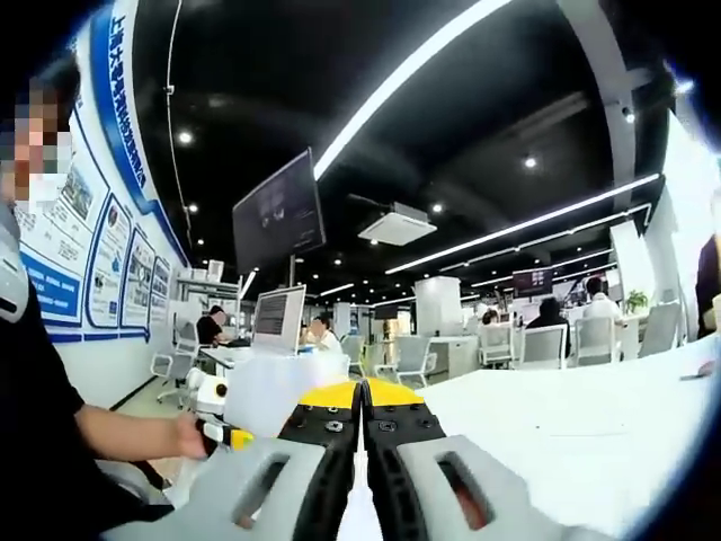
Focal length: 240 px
From the lens, point (554, 197) is about 2.82 m away.
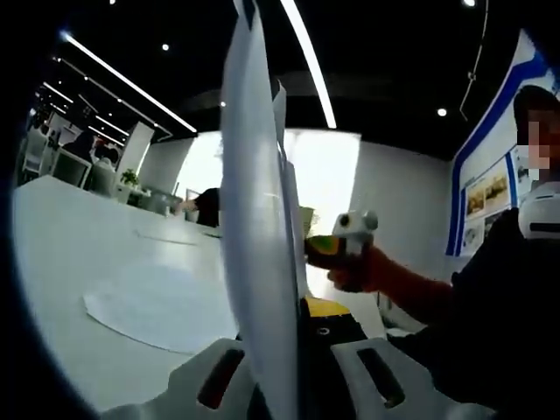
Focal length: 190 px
From the lens, point (333, 128) is about 2.94 m away.
